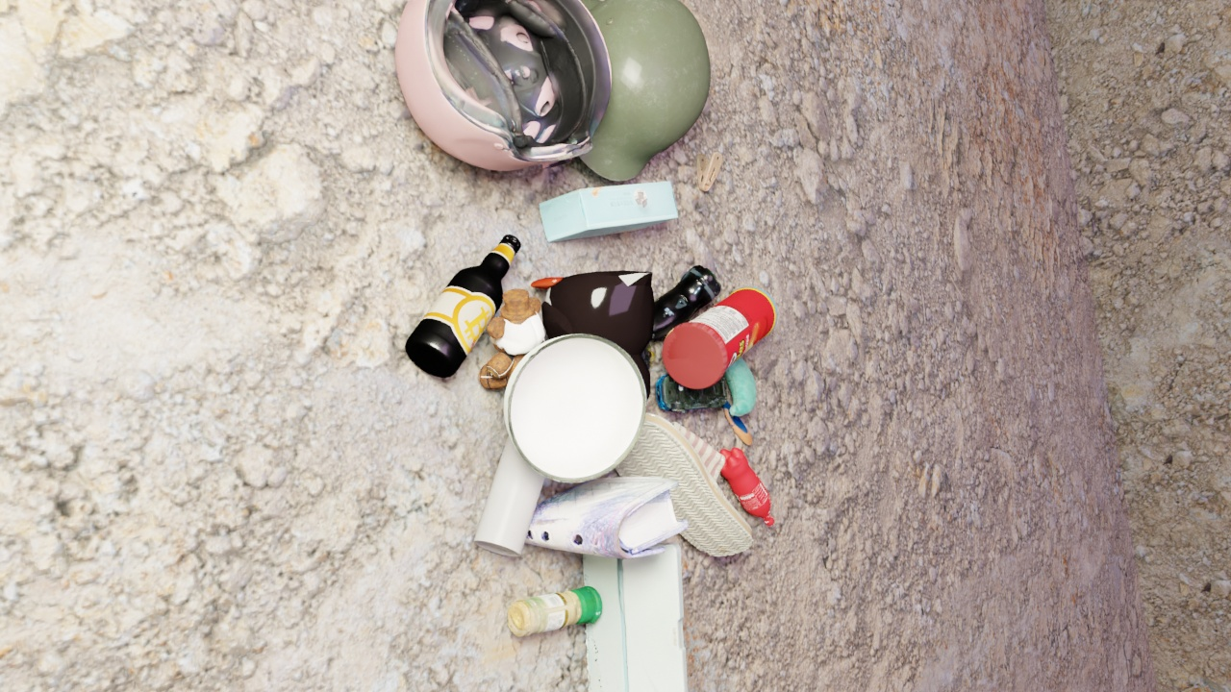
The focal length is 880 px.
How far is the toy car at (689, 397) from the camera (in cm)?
118.6
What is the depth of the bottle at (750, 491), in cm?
125.4
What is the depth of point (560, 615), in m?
0.96
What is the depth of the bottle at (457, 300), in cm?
93.9
